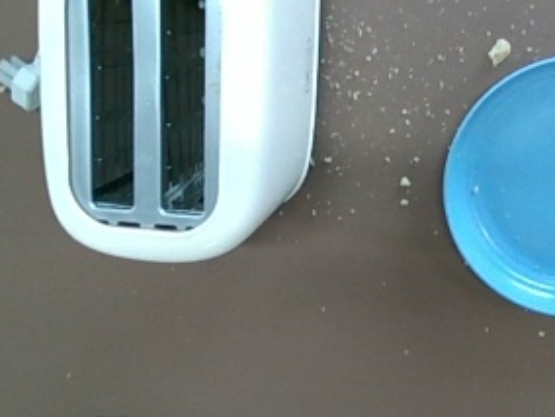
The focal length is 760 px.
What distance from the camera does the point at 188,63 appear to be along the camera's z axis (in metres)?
0.464

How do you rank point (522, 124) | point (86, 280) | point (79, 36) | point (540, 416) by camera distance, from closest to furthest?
point (79, 36) < point (522, 124) < point (540, 416) < point (86, 280)

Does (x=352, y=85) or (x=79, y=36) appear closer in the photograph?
(x=79, y=36)

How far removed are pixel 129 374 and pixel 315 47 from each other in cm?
32.5

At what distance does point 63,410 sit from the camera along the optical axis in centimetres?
70.5

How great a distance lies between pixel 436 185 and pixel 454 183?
23 mm

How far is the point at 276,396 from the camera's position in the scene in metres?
0.654

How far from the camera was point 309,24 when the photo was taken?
0.521m

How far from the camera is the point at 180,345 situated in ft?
2.169

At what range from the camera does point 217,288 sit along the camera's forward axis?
2.096ft

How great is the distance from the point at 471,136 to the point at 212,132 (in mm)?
209

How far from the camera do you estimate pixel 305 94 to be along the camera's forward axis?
0.529 metres

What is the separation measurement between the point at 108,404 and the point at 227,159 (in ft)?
1.131

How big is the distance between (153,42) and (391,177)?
0.228 m

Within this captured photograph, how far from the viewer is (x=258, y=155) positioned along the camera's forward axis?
0.437 m

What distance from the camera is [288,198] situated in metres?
0.559

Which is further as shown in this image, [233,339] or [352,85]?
[233,339]

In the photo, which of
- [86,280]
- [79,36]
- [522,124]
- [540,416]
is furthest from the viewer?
[86,280]

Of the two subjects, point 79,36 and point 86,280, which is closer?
point 79,36

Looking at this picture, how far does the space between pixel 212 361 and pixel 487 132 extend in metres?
0.298

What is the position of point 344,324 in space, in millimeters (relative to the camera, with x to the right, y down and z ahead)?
(56, 92, 622)

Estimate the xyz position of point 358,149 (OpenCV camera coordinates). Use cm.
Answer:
(6.3, -4.5, 57.9)

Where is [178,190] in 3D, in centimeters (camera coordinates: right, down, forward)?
(-5.7, -1.2, 47.3)
